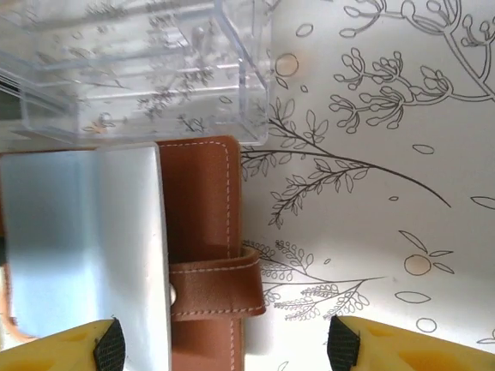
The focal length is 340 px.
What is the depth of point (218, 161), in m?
0.118
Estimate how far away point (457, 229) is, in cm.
11.5
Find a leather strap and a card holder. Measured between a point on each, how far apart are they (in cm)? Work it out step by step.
Leather strap: at (214, 289), depth ≈ 11.7 cm
Card holder: at (214, 272), depth ≈ 11.6 cm
Difference across the image ≈ 0.6 cm
Depth difference = 11.7 − 11.6 = 0.1 cm
Distance = √(difference across the image² + depth difference²) = √(0.6² + 0.1²) = 0.6 cm
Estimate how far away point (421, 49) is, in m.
0.113
